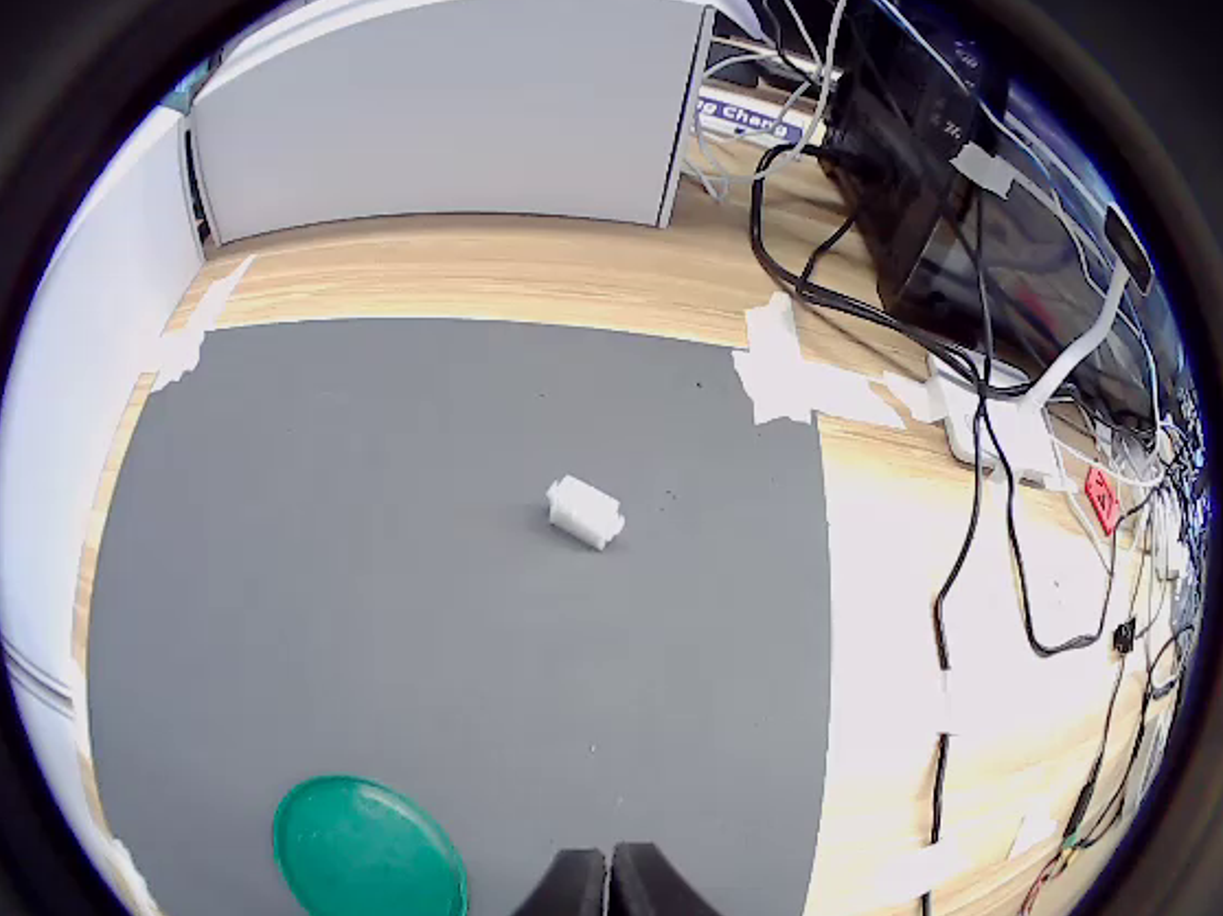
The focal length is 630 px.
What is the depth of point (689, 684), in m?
0.229
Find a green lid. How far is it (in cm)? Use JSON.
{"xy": [367, 860], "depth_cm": 18.4}
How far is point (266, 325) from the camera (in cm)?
29.0
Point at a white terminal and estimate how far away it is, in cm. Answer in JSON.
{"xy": [584, 513], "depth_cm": 23.9}
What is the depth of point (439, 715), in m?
0.217
